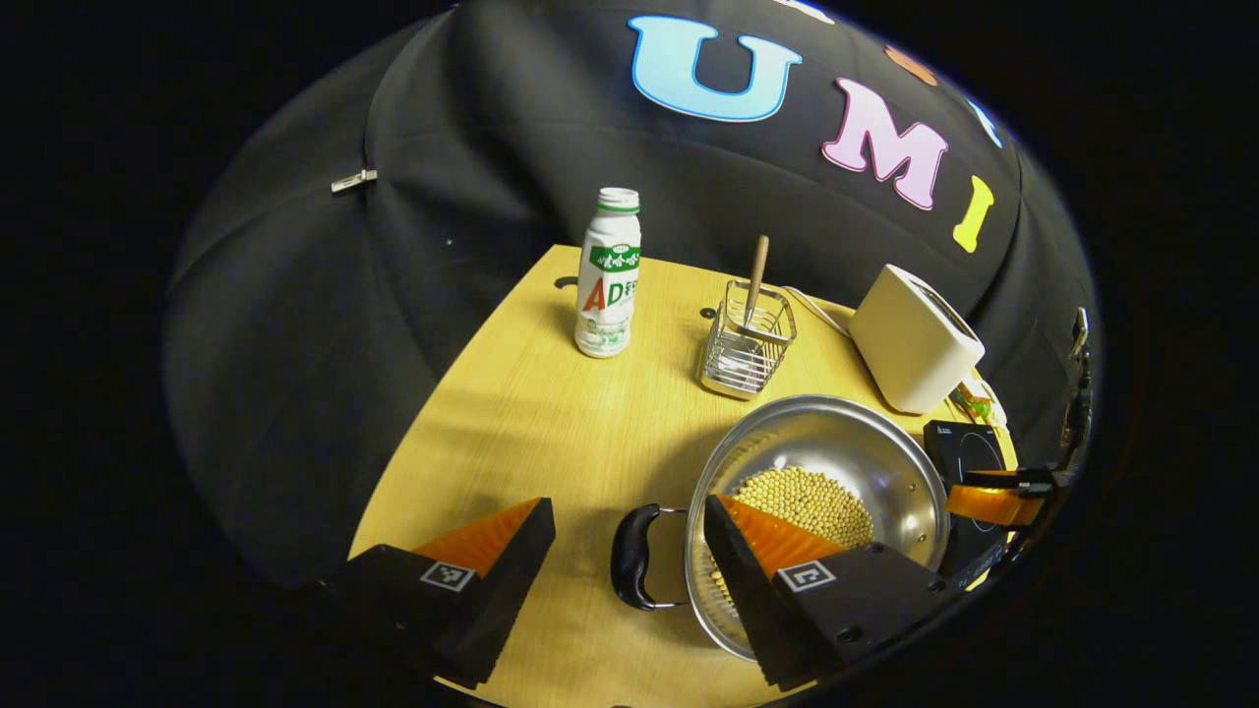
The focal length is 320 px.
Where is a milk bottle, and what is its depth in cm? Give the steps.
Position in the image: (608, 280)
Edge pixels: (579, 269), (638, 276)
Size in pixels = sqrt((638 - 579)**2 + (276 - 269)**2) = 59 px
Real size ~ 5.5 cm
Depth = focal length * real size / size in pixels = 320 * 5.5 / 59 = 29.8 cm
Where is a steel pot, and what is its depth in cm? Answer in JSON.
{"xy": [866, 442], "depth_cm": 25.3}
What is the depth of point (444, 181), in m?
0.444
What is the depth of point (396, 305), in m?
0.486
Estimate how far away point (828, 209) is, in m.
0.516
